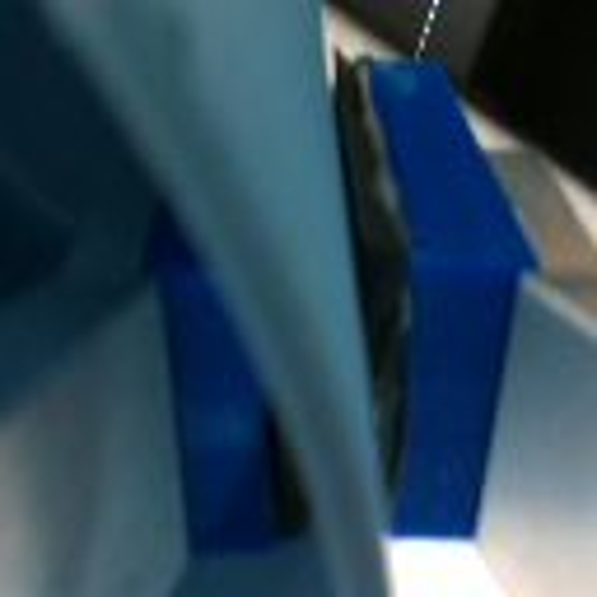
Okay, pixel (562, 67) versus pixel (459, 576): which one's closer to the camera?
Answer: pixel (562, 67)
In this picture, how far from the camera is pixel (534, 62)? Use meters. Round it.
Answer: 0.64 meters
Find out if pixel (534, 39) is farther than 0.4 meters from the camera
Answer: yes
